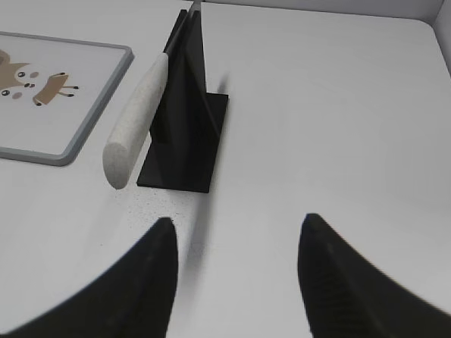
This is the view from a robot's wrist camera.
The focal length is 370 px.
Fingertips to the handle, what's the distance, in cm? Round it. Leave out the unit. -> 15
